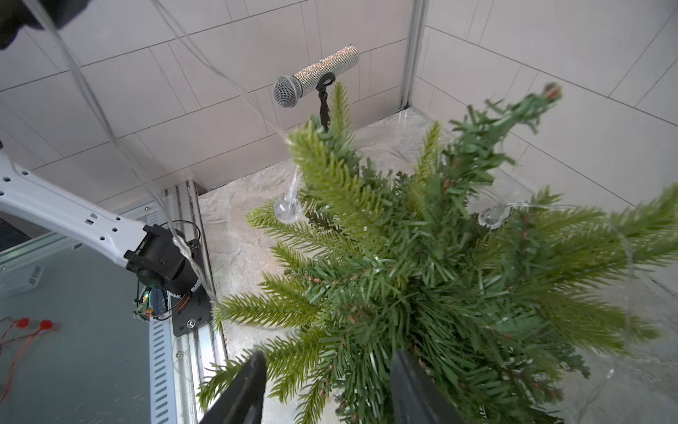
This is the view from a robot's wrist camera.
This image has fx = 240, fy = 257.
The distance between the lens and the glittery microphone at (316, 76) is 48 centimeters.
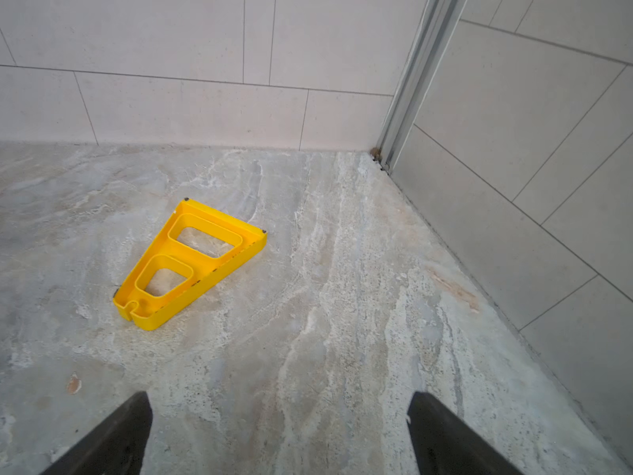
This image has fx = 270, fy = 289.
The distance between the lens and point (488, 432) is 19 centimeters.
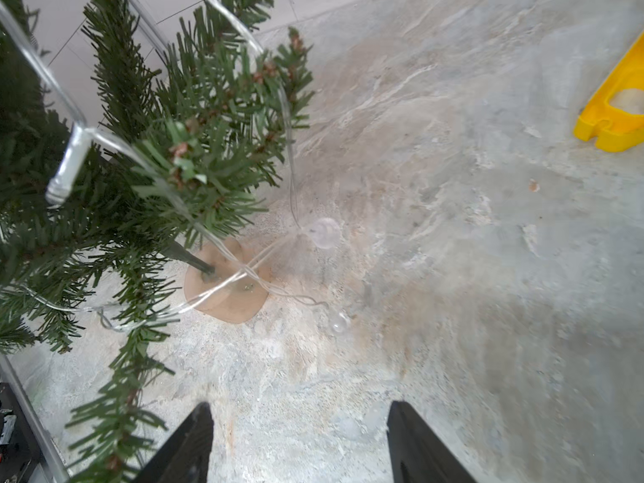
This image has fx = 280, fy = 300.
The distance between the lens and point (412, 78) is 35 centimeters.
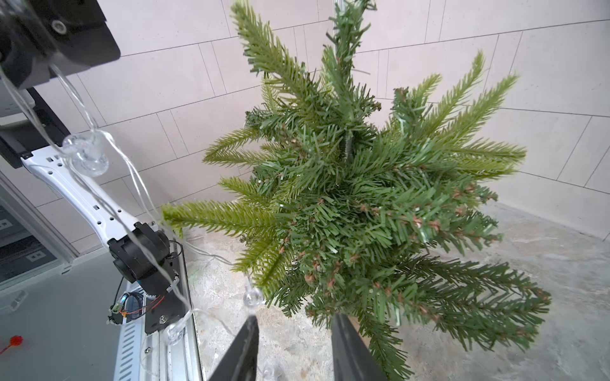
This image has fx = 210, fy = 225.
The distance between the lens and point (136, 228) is 42 centimeters.
